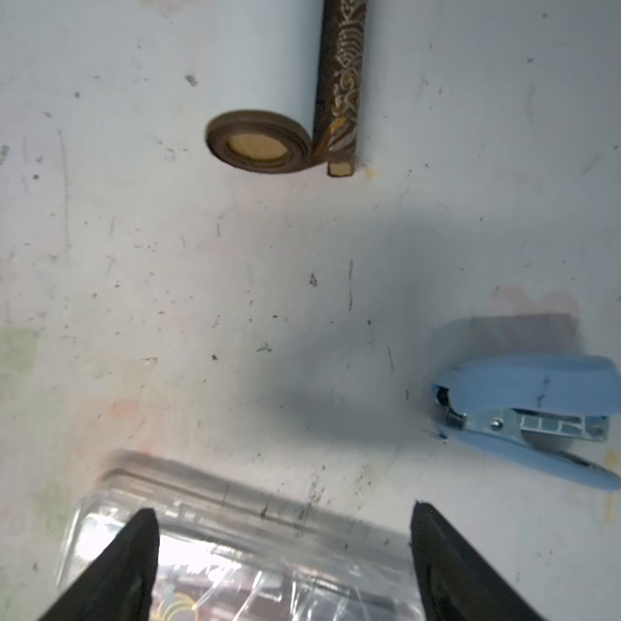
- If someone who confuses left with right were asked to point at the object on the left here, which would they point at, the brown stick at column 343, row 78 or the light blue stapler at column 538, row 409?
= the light blue stapler
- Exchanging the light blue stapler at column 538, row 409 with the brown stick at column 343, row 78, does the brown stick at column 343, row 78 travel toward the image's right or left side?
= right
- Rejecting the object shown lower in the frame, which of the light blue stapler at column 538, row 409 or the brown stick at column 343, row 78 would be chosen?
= the brown stick
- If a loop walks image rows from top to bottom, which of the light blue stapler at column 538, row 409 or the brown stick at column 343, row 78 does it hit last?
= the light blue stapler
